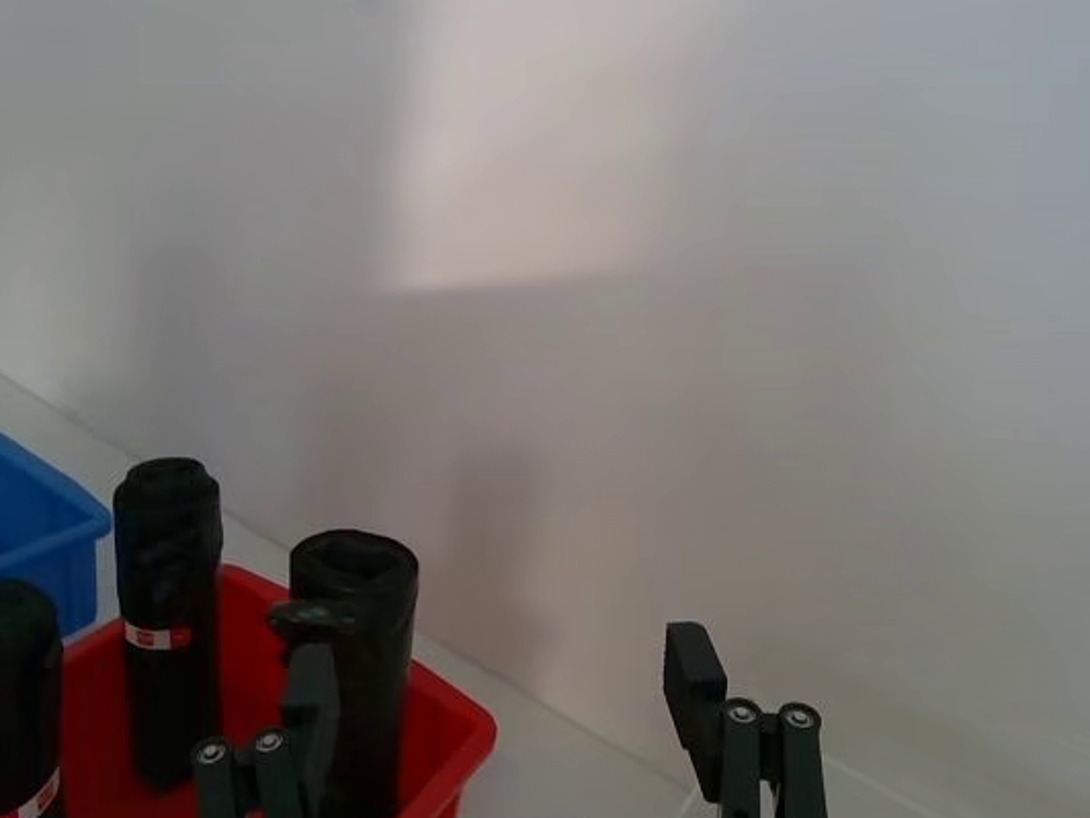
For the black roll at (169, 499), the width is 1.4 inches.
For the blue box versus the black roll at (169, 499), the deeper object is the blue box.
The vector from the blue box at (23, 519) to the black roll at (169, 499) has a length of 8.8 inches.
